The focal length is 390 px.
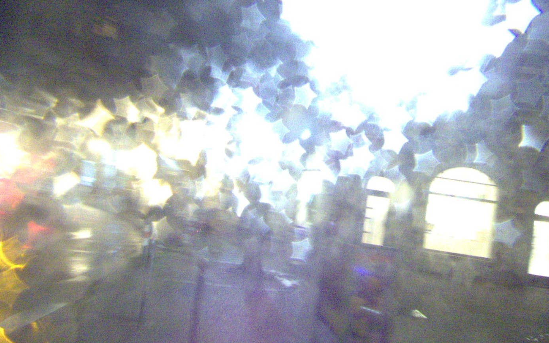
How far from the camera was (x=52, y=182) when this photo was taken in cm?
2684

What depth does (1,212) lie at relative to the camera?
487 inches

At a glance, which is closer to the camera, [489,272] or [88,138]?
[489,272]

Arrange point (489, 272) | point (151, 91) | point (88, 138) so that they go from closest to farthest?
1. point (489, 272)
2. point (151, 91)
3. point (88, 138)

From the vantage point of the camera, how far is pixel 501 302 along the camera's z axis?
8.41 meters

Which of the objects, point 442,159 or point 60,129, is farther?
point 60,129

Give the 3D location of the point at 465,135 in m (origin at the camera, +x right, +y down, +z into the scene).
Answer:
(6.07, -1.12, 12.11)

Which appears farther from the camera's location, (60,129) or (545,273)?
(60,129)

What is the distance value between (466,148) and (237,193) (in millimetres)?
11644

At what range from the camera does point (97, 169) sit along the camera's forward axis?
32246 millimetres

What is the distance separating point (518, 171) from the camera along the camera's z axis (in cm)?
1192

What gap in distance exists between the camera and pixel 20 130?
1413 inches

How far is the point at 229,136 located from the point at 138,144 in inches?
428

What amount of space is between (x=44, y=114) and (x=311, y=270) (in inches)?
1342

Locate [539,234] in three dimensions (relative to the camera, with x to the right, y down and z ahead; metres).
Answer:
(8.07, 1.82, 11.24)

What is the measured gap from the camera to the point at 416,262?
12.0 m

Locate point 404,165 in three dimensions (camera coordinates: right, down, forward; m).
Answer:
(4.16, -0.19, 12.20)

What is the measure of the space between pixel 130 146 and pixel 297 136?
19.0 metres

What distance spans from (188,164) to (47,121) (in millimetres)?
16694

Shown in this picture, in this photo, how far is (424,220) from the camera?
39.7 ft

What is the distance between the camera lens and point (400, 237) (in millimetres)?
12145

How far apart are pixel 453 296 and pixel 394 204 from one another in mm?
4274

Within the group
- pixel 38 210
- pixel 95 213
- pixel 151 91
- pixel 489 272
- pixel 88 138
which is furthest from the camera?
pixel 88 138
